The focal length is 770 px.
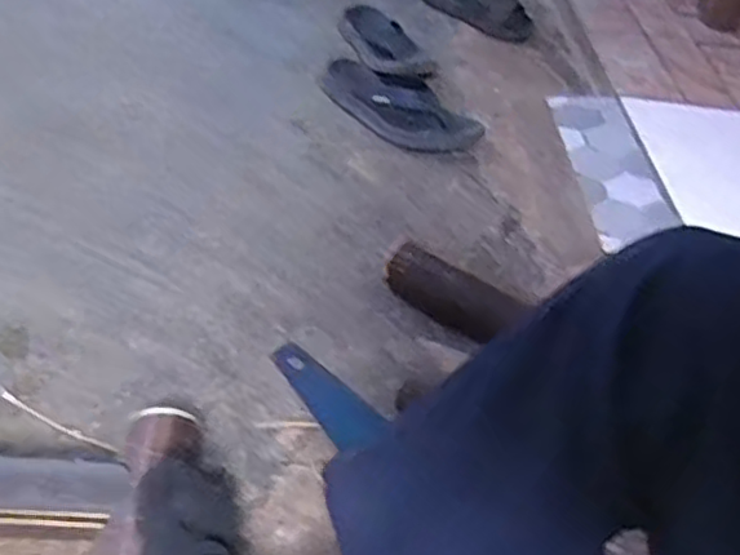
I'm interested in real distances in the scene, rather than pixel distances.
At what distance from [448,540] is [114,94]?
2.911 feet

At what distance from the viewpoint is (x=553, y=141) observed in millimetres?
1147

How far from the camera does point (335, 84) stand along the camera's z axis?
1189mm

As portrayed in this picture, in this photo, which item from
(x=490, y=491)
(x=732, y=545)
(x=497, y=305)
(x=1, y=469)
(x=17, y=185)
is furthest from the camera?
(x=17, y=185)

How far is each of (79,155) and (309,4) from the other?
23.92 inches

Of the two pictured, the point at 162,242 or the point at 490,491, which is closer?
the point at 490,491

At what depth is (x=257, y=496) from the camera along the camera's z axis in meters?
0.72

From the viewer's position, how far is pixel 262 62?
4.085 feet

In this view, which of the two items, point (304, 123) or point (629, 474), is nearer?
point (629, 474)

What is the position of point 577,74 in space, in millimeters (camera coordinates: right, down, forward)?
(363, -355, 1332)

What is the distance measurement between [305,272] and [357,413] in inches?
8.63

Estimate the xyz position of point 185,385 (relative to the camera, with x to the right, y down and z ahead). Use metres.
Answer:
(-0.189, 0.110, 0.793)

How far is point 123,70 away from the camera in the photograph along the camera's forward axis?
3.848 ft

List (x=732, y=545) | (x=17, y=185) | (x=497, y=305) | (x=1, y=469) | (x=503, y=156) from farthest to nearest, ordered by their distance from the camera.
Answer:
(x=503, y=156) → (x=17, y=185) → (x=497, y=305) → (x=1, y=469) → (x=732, y=545)

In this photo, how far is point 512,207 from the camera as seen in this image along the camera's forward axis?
3.473ft

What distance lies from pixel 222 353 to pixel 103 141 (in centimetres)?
39.9

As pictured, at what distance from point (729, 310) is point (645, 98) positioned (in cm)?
92.9

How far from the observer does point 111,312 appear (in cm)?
84.5

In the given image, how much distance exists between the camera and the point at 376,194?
1054 millimetres

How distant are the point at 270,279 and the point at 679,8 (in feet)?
3.57

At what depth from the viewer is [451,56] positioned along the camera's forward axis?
1.34 m

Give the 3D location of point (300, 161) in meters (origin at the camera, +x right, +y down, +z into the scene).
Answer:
(-0.099, -0.164, 1.096)

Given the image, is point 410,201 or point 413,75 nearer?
point 410,201
